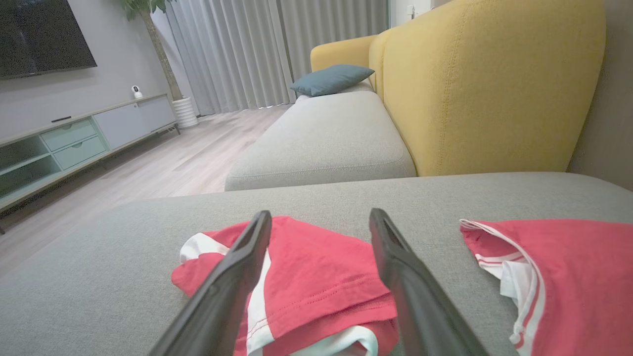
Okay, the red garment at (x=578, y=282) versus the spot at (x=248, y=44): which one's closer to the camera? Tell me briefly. The red garment at (x=578, y=282), it seems.
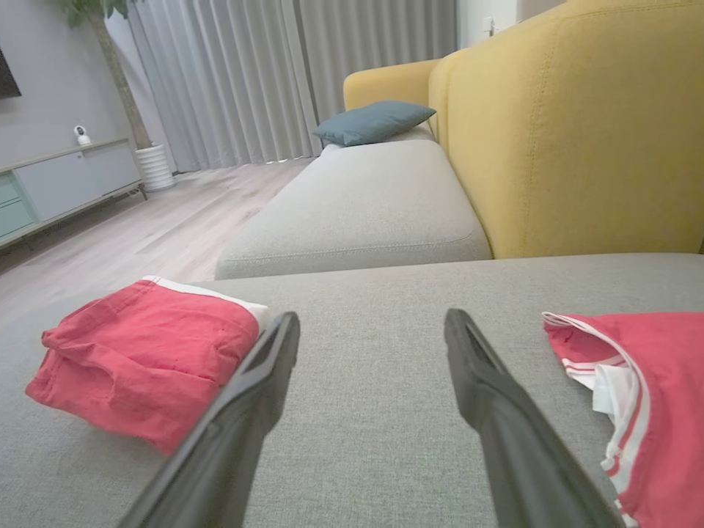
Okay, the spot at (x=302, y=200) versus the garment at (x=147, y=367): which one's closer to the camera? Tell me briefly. The garment at (x=147, y=367), it seems.
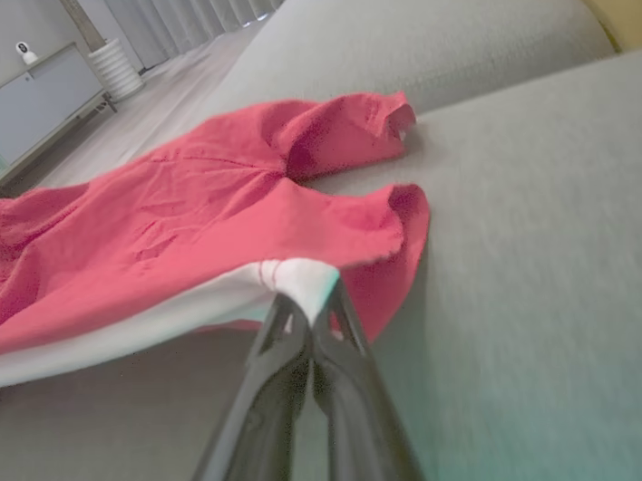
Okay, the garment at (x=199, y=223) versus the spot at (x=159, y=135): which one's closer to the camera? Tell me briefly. The garment at (x=199, y=223), it seems.
